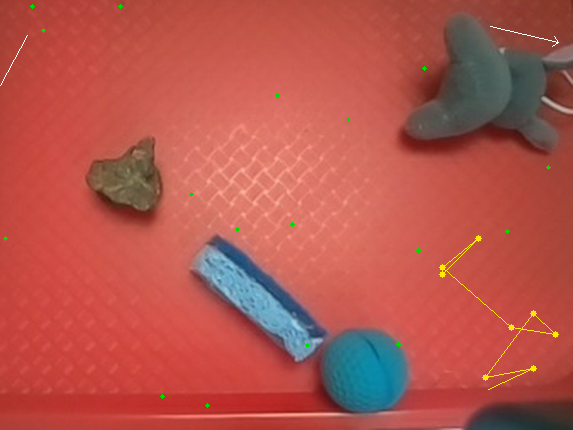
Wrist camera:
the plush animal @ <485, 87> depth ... 0.245 metres
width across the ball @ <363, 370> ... 0.039 metres
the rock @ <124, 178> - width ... 0.029 metres
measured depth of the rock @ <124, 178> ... 0.253 metres
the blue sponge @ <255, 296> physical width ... 0.020 metres
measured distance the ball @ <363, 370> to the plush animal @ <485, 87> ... 0.138 metres
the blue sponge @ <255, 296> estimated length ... 0.069 metres
